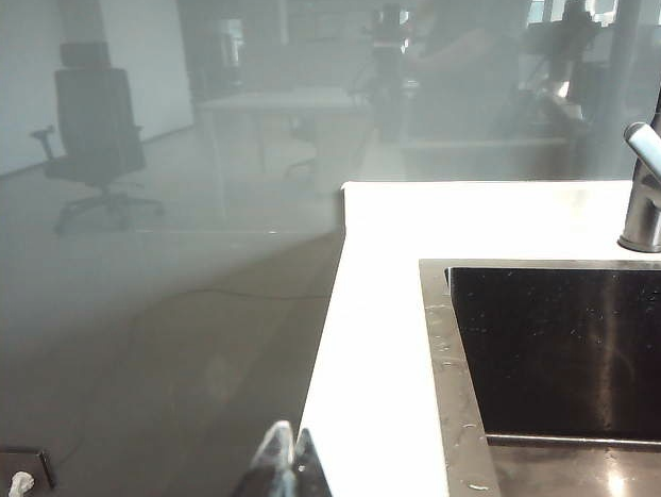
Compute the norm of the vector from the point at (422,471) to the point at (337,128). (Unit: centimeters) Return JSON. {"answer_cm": 44.4}
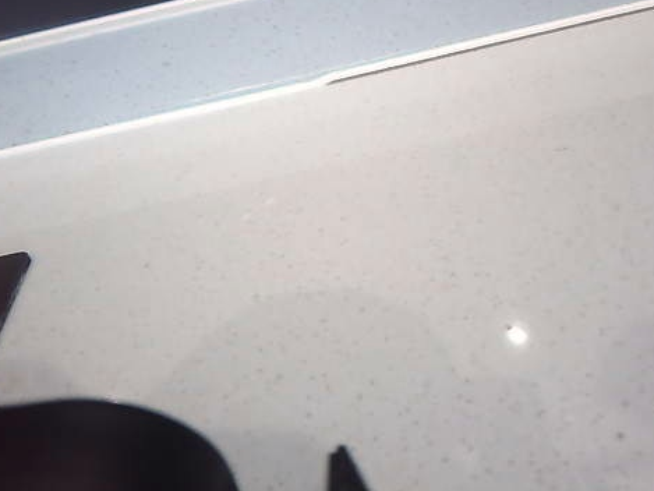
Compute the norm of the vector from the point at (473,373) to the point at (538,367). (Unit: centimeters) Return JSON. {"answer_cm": 1.8}
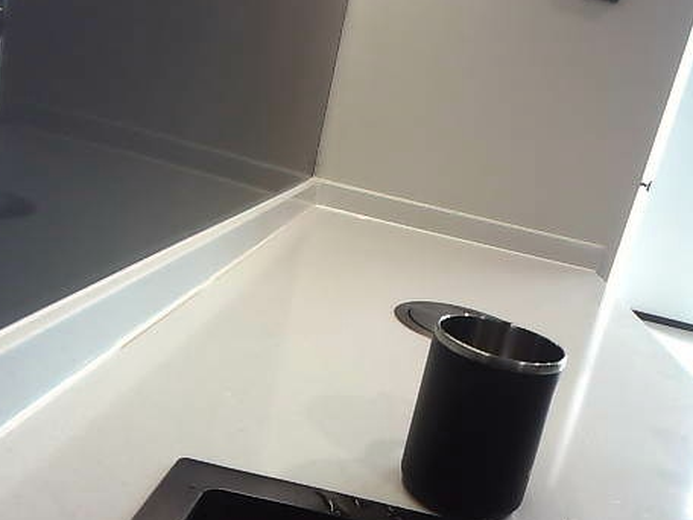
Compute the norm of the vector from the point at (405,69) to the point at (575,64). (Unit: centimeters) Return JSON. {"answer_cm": 30.9}
